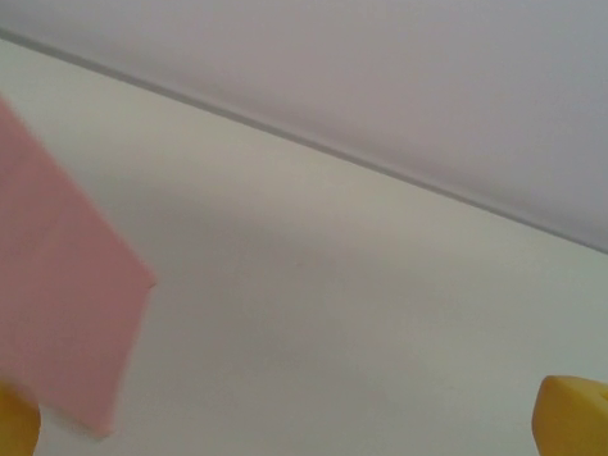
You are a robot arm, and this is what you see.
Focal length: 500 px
What distance is there between point x=1, y=144 and point x=312, y=122? Report lengths in centimetres. No need to be exact. Format: JSON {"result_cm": 54}
distance from camera to point x=130, y=405? Report lengths in centimetres. No need to be exact. Format: JSON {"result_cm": 35}
Depth estimate for point x=312, y=122, please. Report lengths in centimetres. No need to be exact. Format: JSON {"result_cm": 60}
From where this photo was taken, how far away is point x=77, y=121? Report lengths in centimetres. No need to be exact. Format: JSON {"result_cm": 56}
What is the depth value of point x=394, y=28? Report lengths in centimetres. No need to be exact. Format: JSON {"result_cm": 50}
